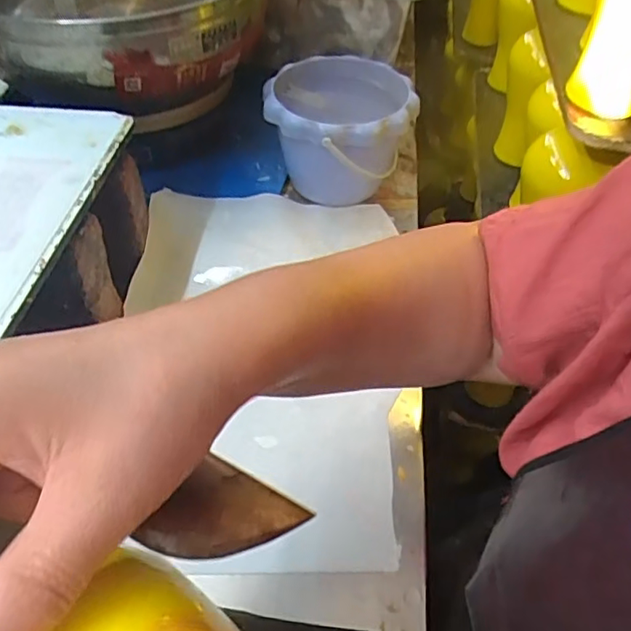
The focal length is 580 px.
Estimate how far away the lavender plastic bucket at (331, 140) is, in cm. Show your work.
Edges: (262, 108), (420, 108)
Physical span ≈ 17.8 cm
Apparent span = 420 - 262 = 158 px
Depth = focal length * physical span / apparent span = 580 * 17.8 / 158 = 65.3 cm
